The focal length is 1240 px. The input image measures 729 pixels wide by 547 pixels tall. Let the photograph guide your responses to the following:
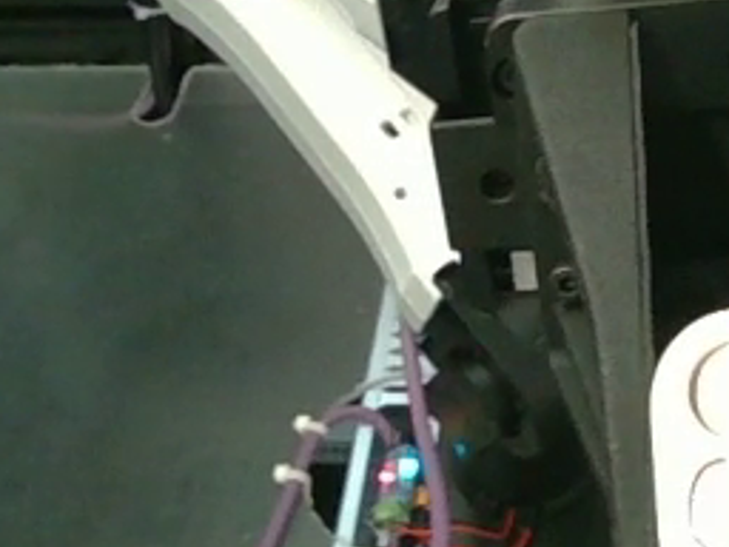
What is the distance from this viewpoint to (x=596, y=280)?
172 mm

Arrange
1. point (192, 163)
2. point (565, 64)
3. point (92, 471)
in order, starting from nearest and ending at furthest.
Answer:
point (565, 64), point (92, 471), point (192, 163)

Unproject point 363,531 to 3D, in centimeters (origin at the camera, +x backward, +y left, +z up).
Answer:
(-57.9, -0.2, -11.4)

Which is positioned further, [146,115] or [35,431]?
[146,115]

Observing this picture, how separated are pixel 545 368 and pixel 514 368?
0.01m

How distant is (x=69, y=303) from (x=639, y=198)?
22.04 inches

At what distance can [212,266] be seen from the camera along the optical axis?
2.300 ft

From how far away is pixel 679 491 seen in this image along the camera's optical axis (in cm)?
14.0

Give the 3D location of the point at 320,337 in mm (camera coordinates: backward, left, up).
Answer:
(-656, 20, -32)

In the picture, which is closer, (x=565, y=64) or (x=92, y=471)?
(x=565, y=64)

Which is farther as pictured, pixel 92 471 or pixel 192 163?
pixel 192 163

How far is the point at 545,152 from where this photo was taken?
0.19m

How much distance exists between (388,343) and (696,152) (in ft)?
1.50

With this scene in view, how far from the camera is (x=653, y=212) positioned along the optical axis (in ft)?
0.64

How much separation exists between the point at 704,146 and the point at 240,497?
17.36 inches

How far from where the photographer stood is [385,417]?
0.61 m

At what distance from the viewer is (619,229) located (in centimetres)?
17.5

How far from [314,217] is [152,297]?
0.10 meters

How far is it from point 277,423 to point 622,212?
0.46m

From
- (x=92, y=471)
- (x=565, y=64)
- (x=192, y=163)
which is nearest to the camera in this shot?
(x=565, y=64)

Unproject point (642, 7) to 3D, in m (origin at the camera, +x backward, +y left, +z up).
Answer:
(-0.191, -0.044, 0.042)

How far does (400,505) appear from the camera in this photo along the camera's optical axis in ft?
1.86

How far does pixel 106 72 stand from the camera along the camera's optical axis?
2.725 feet
